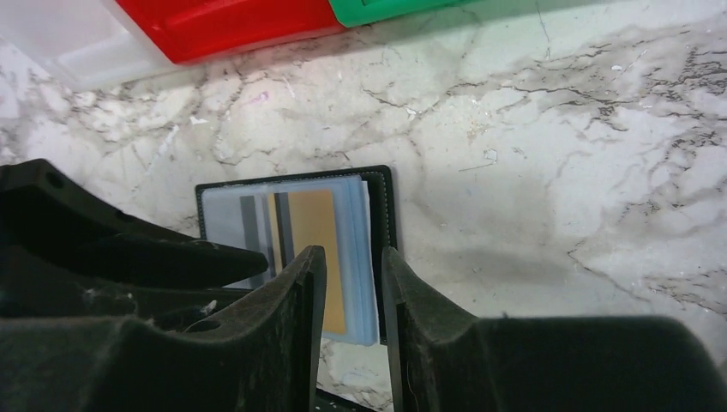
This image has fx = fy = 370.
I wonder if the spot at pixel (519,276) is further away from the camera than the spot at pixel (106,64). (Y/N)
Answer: N
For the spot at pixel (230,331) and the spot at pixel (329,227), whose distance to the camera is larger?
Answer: the spot at pixel (329,227)
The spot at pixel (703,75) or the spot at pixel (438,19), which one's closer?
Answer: the spot at pixel (703,75)
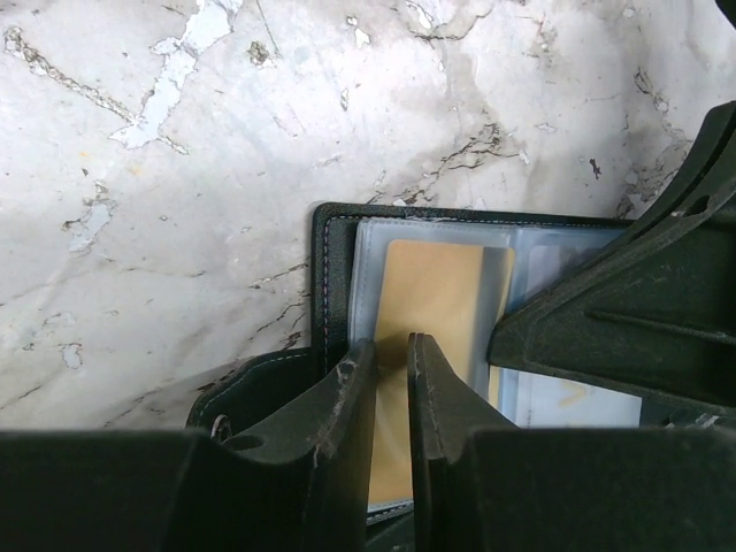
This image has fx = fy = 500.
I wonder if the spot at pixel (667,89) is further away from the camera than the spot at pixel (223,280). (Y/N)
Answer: Y
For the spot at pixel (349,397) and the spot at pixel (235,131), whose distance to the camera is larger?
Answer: the spot at pixel (235,131)
